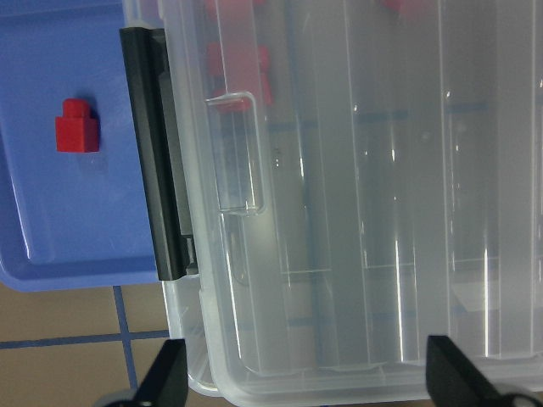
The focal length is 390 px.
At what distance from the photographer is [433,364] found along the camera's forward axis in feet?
0.46

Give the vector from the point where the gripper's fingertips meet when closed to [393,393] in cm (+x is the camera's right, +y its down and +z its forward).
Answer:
(7.1, 7.4, 11.4)

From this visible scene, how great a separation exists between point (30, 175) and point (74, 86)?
4.54 inches

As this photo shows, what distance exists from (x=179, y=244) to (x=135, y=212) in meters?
0.20

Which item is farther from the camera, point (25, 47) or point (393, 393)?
point (25, 47)

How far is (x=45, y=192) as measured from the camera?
1.493ft

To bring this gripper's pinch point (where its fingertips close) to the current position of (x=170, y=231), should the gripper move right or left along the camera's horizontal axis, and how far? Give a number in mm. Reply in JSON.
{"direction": "left", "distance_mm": 86}

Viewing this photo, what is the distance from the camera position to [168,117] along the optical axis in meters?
0.27

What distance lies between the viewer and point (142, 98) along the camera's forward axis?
260 mm

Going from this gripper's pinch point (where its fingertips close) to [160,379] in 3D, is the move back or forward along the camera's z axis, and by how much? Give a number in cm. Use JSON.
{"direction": "back", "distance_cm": 4.2}

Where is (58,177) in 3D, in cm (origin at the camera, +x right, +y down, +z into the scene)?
(-24.8, -3.2, 45.2)

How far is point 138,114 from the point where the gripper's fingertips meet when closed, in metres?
0.19

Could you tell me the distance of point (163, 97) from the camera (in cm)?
26.6

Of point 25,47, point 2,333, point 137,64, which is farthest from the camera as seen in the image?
point 2,333

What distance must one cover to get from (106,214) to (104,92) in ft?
0.45

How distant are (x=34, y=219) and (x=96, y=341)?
0.548 ft

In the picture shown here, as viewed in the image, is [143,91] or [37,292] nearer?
[143,91]

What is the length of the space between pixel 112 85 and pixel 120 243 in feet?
0.59

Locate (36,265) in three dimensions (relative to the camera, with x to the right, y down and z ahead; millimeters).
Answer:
(-283, 72, 468)

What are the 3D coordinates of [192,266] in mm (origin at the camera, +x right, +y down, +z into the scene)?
(-60, 45, 289)

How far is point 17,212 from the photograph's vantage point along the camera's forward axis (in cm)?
45.8

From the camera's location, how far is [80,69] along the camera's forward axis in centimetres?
43.0

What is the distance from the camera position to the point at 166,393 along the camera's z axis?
120mm

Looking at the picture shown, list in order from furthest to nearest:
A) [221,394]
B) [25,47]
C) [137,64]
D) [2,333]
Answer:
[2,333] > [25,47] > [221,394] > [137,64]

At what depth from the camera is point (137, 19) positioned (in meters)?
0.26

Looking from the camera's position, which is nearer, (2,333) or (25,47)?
(25,47)

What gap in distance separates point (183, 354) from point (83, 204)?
0.37 metres
